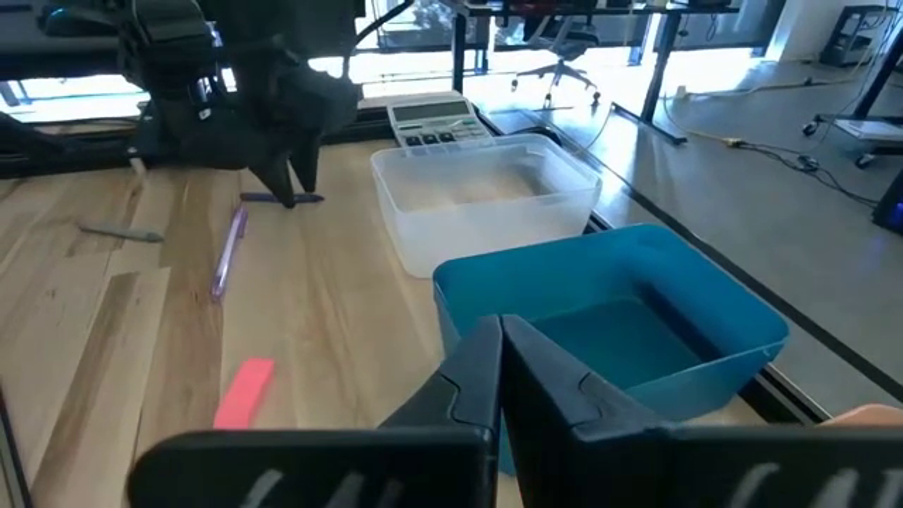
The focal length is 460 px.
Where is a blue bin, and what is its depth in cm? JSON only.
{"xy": [615, 289], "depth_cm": 36.0}
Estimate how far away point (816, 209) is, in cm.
223.5
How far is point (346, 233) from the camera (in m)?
0.431
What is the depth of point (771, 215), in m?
2.172
